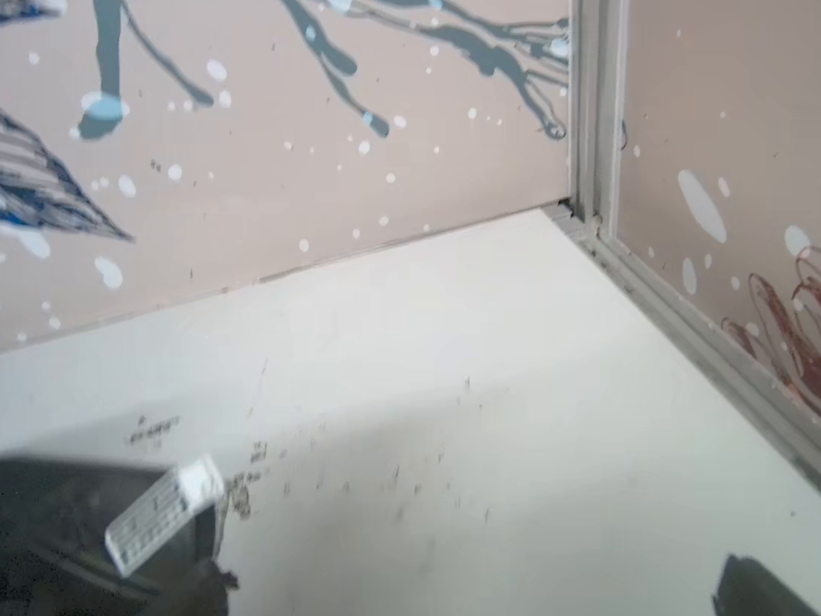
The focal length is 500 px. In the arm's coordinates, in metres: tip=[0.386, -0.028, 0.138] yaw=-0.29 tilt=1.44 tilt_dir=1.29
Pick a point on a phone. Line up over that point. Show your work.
Phone: pixel (36, 594)
Going straight down, the gripper lands: below the picture
Gap right in the picture ≈ -0.106 m
Gap up in the picture ≈ 0.012 m
Picture right, in the arm's axes = (cos(yaw), sin(yaw)) = (cos(-0.29), sin(-0.29)) = (0.958, -0.286)
Picture up, in the arm's axes = (-sin(yaw), cos(yaw)) = (0.286, 0.958)
Move = gap right × picture right + gap up × picture up = -0.106 × (0.958, -0.286) + 0.012 × (0.286, 0.958) = (-0.098, 0.042) m
Target = tip + move = (0.386, -0.028) + (-0.098, 0.042) = (0.288, 0.014) m
Distance to move = √((-0.098)² + 0.042²) = 0.107 m
Already lined up (within 0.02 m)? 0.107 ≥ 0.02, so no
